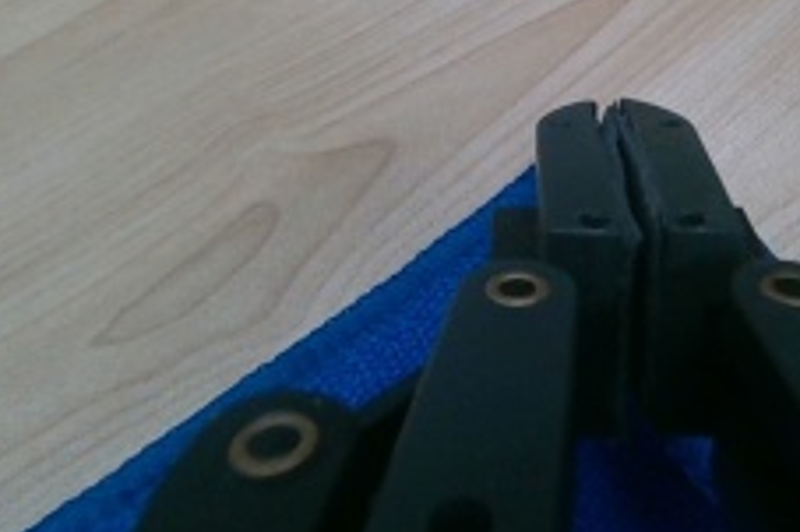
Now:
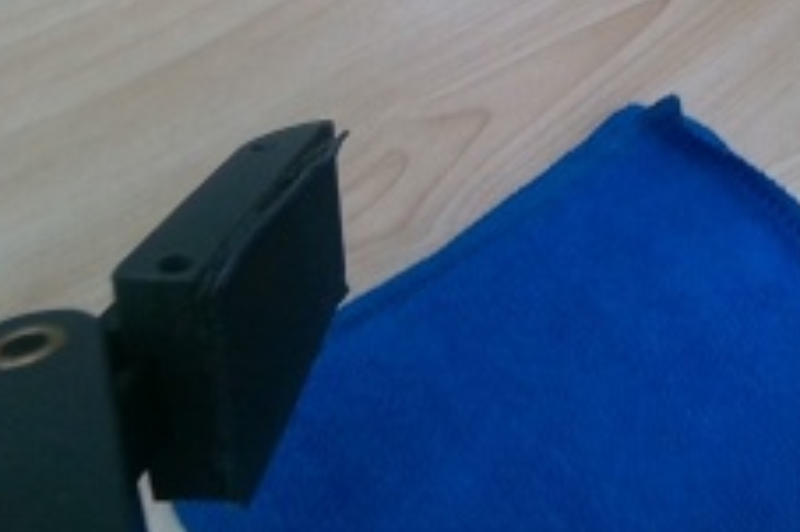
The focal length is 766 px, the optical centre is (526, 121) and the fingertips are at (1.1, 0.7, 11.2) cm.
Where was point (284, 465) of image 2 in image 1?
out of view
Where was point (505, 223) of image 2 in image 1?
[373, 313]
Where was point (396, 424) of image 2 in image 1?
out of view
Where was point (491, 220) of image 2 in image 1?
[359, 309]
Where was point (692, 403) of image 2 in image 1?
out of view
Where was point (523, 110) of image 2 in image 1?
[441, 140]
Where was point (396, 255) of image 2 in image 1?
[246, 360]
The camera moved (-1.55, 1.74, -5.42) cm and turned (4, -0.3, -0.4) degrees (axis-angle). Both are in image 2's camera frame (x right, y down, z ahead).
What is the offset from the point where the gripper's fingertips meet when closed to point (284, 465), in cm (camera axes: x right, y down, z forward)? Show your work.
Match in image 1: out of view, so can't triangulate
Depth ≈ 14.8 cm
Right of the camera = (x - centre x) × depth / focal length = (284 - 526) × 14.8 / 766 = -4.7 cm
Down from the camera = (y - centre y) × depth / focal length = (465 - 121) × 14.8 / 766 = 6.6 cm
From the fingertips = (right, down, depth) - fingertips = (-4.7, 6.6, 14.8) - (1.1, 0.7, 11.2) = (-5.8, 5.9, 3.6) cm
If I closed now, would that point be between the fingertips? no
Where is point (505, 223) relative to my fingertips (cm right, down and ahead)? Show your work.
Match in image 1: (373, 313)
Lens distortion: small
Corrected for the turn = (373, 313) rotated by (-4, 0.3, 0.4) degrees = (373, 370)
Shift in y = 370 - 223 = 147 px
Pixels from centre = 370 - 121 = 249 px
Depth = (focal length × move down - pixels from centre × move ahead) / shift = (766 × 1.74 - 249 × (-5.42)) / 147 = (1332.84 - (-1349.58)) / 147 = 2682.42 / 147 = 18.2 cm
Right of the camera = (x - centre x) × depth / focal length = (505 - 526) × 18.2 / 766 = -0.5 cm
Down from the camera = (y - centre y) × depth / focal length = (223 - 121) × 18.2 / 766 = 2.4 cm
From the fingertips = (right, down, depth) - fingertips = (-0.5, 2.4, 18.2) - (1.1, 0.7, 11.2) = (-1.6, 1.7, 7.0) cm
If I closed now, would that point be between the fingertips? no
